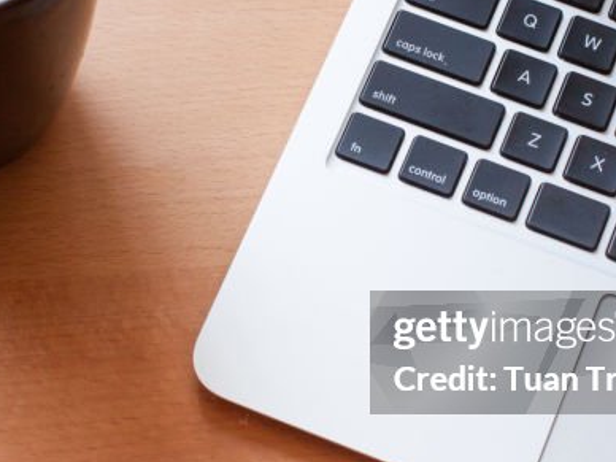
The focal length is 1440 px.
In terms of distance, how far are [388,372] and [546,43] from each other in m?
0.14

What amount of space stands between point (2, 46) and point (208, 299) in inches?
5.5

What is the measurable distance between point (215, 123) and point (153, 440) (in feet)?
0.42

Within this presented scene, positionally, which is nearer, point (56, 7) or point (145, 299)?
point (56, 7)

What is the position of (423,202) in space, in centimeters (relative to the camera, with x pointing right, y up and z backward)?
(4, 1, -54)

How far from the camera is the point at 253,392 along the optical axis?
20.4 inches

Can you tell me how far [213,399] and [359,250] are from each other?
8 centimetres

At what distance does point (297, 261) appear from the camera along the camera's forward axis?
1.75 ft

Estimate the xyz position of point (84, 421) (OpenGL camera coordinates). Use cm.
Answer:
(-8, -7, -52)

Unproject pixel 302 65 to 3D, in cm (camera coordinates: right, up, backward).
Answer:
(0, 7, -58)

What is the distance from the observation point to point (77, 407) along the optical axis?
0.52 m

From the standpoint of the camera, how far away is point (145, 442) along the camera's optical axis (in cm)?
52

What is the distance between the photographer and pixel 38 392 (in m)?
0.52

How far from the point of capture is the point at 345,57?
56cm

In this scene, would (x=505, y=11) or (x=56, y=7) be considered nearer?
(x=56, y=7)

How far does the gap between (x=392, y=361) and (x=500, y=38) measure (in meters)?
0.13

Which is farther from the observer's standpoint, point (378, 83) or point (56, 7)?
point (378, 83)

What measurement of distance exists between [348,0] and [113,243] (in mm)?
141

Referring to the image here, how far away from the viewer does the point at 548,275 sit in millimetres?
537

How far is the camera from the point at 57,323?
53cm

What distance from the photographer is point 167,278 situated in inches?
21.4
